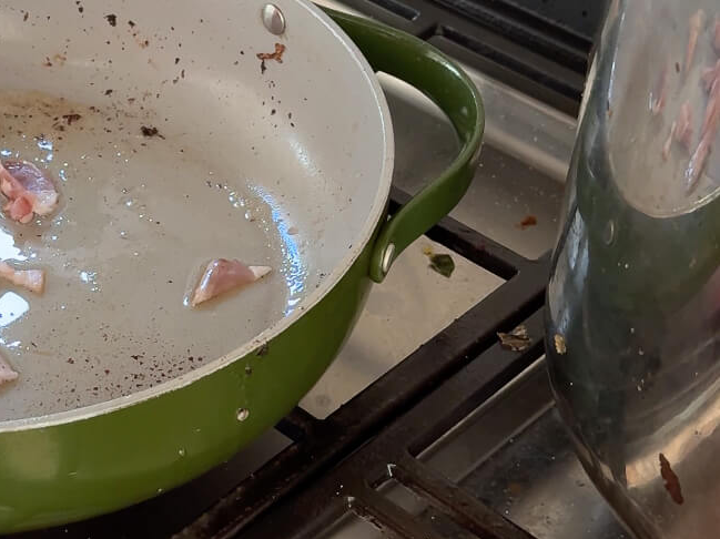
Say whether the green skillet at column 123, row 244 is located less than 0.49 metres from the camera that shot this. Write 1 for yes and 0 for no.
0
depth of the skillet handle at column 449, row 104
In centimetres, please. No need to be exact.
about 93 centimetres
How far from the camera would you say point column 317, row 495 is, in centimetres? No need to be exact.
about 87 centimetres
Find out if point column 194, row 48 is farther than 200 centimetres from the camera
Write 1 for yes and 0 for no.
0
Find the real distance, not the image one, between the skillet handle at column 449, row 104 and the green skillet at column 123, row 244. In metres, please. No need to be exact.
about 0.13 metres
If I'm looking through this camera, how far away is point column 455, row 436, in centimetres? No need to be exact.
about 90 centimetres
